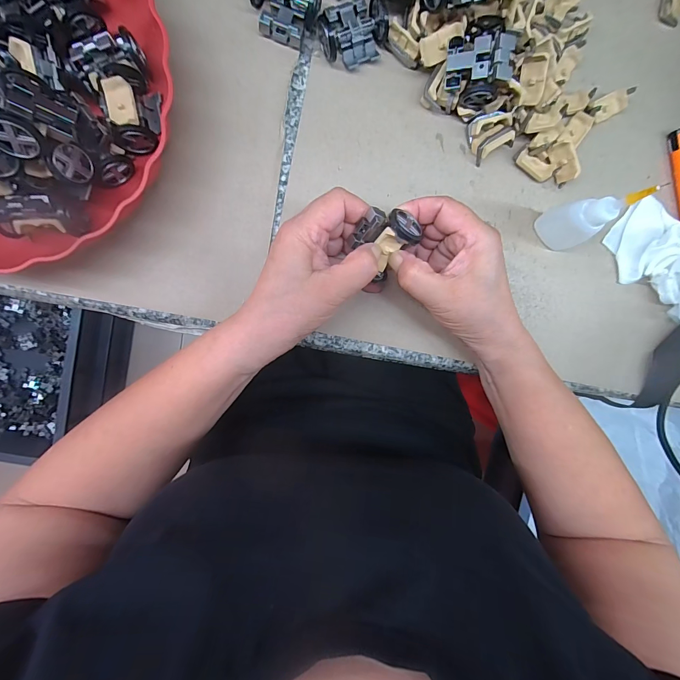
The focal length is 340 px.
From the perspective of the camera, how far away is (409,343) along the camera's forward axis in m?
0.289

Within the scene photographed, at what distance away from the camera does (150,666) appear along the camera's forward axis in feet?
0.422

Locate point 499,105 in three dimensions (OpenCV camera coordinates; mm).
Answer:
(125, -183, 262)

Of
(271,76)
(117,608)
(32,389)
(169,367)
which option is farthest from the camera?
(32,389)

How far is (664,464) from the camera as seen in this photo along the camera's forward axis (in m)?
0.584

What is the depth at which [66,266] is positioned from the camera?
0.269 meters

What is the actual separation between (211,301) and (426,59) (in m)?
0.250

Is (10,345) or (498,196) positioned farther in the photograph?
(10,345)

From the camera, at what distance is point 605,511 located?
240 mm

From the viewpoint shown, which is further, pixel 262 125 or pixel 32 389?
pixel 32 389

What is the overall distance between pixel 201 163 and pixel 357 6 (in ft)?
0.553

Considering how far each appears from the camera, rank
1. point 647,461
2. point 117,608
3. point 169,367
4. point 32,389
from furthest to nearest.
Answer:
1. point 32,389
2. point 647,461
3. point 169,367
4. point 117,608

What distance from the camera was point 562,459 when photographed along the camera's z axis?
24.8cm

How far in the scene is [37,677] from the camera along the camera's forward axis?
0.418ft

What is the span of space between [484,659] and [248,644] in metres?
0.094

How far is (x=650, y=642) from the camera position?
0.588 ft

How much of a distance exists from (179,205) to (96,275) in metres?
0.083

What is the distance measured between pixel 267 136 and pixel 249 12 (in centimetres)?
9.4

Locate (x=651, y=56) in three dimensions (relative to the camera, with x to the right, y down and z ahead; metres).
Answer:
(0.270, -0.246, 0.287)

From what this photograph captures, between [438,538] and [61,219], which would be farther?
[61,219]

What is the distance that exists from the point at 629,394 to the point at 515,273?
0.156 m

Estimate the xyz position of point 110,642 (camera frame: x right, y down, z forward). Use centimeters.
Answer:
(-8.8, 11.6, 13.5)

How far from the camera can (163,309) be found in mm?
277
